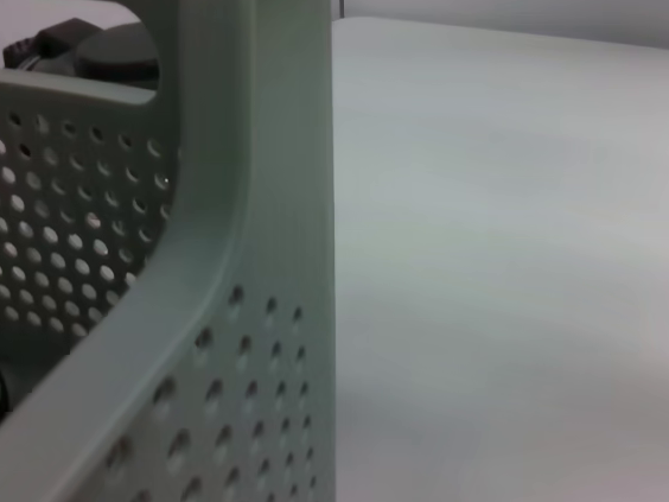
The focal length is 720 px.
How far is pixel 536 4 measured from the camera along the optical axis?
59.5 centimetres

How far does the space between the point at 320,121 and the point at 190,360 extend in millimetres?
54

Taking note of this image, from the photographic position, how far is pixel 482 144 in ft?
1.45

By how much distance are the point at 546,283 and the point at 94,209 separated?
0.665ft

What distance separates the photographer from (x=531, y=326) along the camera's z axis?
30.6cm

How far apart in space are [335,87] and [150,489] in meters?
0.46

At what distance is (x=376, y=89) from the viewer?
0.52 metres

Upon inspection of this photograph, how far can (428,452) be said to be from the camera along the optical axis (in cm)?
25.5

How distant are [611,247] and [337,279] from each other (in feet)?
0.43

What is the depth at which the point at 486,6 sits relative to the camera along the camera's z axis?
24.00 inches

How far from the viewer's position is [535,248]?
352 millimetres

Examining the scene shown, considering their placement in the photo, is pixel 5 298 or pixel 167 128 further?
pixel 5 298

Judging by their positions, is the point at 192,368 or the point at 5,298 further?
the point at 5,298

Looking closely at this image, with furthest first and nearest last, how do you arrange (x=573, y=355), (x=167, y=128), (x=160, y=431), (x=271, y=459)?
(x=573, y=355)
(x=167, y=128)
(x=271, y=459)
(x=160, y=431)

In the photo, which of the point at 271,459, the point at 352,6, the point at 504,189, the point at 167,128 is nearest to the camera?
the point at 271,459

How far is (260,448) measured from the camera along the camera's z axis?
127 mm

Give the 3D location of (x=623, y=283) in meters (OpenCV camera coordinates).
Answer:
(0.129, 0.014, 0.327)

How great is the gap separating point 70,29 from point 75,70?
0.04 meters

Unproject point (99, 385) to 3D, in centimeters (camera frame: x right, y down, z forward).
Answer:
(-2.3, 1.3, 7.0)

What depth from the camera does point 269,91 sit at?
94 mm

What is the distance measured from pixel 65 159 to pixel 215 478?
13.6 cm

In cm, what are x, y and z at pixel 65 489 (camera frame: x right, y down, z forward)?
(-2.3, 2.1, 6.3)

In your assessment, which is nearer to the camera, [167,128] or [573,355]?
[167,128]
